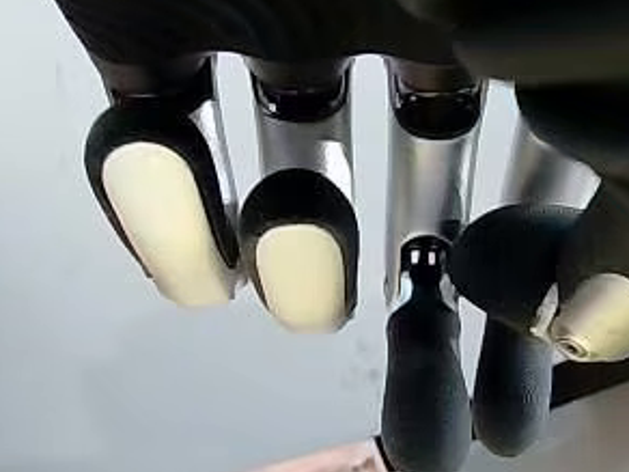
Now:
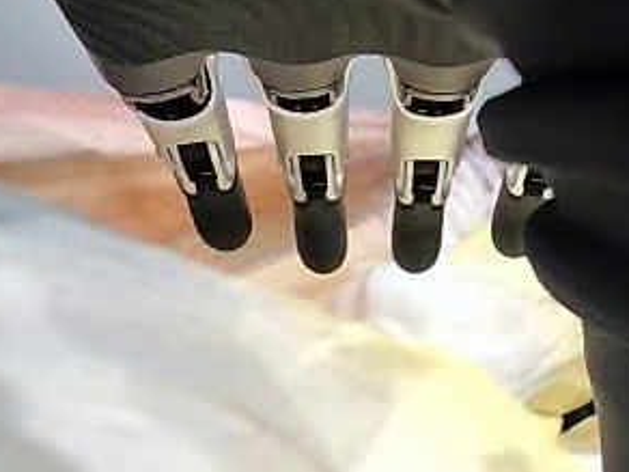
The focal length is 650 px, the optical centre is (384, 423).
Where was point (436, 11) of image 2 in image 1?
on the gripper
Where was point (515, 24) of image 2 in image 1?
on the gripper
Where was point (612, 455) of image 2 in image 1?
on the gripper
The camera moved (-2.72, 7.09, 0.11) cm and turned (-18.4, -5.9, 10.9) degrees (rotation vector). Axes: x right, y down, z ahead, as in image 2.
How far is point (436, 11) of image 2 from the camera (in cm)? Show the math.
Same point in image 1: it moves with the camera, so can't triangulate
Depth ≈ 6.6 cm
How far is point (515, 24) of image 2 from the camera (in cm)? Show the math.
Same point in image 1: it moves with the camera, so can't triangulate
Depth ≈ 5.6 cm
